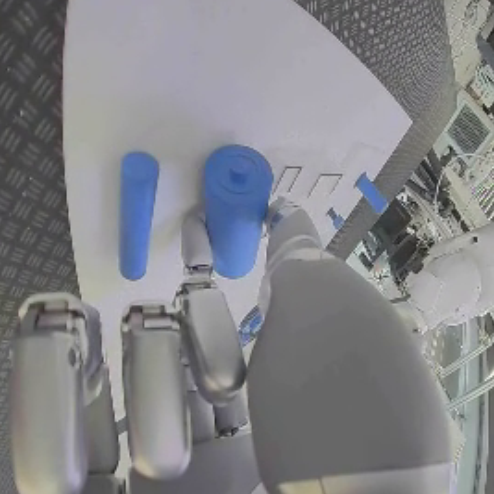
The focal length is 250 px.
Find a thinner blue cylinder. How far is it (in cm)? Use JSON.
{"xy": [137, 213], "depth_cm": 8.8}
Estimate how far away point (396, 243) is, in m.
1.477
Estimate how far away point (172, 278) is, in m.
0.165
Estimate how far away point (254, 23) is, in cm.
7.8
